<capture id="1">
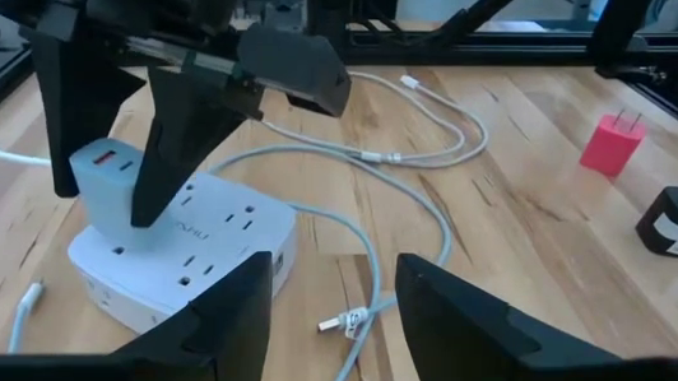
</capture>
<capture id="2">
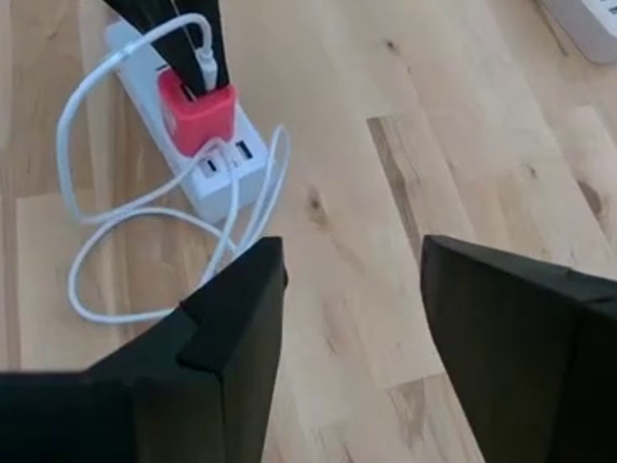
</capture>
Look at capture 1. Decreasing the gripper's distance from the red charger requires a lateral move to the right.
